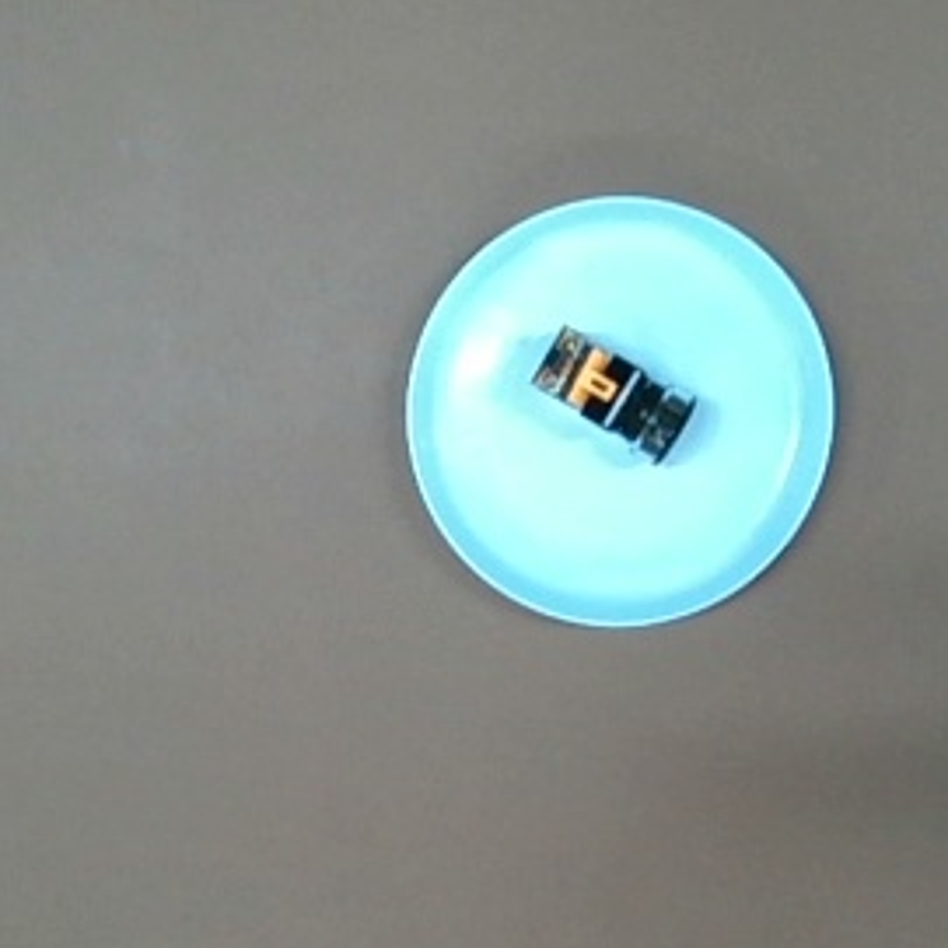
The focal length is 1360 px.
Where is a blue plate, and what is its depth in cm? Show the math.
Position in the image: (585, 529)
Edges: (619, 197), (619, 624)
Apparent size = 624 - 197 = 427 px
True size ~ 18.5 cm
Distance from the camera = focal length * true size / apparent size = 1360 * 18.5 / 427 = 58.9 cm
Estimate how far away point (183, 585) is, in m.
0.635
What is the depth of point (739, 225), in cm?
59.5
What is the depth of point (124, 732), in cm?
64.8
